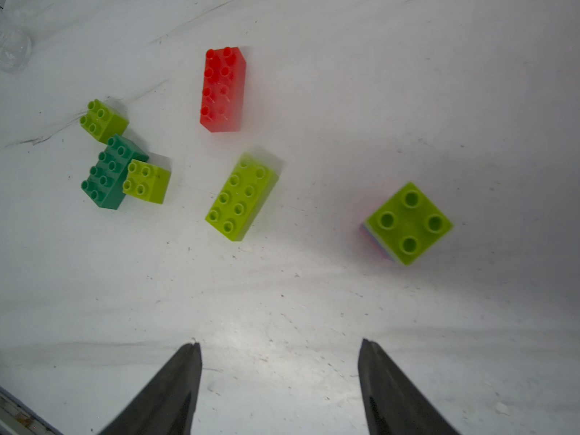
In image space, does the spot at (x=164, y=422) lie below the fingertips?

Yes.

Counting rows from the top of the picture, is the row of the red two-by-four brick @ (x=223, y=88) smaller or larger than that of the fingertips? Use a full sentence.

The row number is smaller for the red two-by-four brick @ (x=223, y=88).

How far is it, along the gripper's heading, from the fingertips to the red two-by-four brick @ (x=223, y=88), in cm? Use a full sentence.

The approach-axis offset between the TCP and the red two-by-four brick @ (x=223, y=88) is 17.4 cm.

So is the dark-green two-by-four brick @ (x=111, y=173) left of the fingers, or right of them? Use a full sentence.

The dark-green two-by-four brick @ (x=111, y=173) lies to the gripper's left.

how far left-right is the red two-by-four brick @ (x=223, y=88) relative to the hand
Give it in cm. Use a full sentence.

Lining my fingers up with the red two-by-four brick @ (x=223, y=88) takes a sideways move of 5.0 cm to the left.

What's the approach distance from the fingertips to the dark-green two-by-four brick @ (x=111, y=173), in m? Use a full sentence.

Only counting the approach direction, the dark-green two-by-four brick @ (x=111, y=173) is forward of the fingertip plane by 0.167 m.

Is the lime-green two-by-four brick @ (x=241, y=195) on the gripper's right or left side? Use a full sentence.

With the gripper as reference, the lime-green two-by-four brick @ (x=241, y=195) sits to the left.

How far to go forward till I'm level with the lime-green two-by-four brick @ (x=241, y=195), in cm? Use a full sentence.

The approach depth from the fingertips to the lime-green two-by-four brick @ (x=241, y=195) is about 12.4 cm.

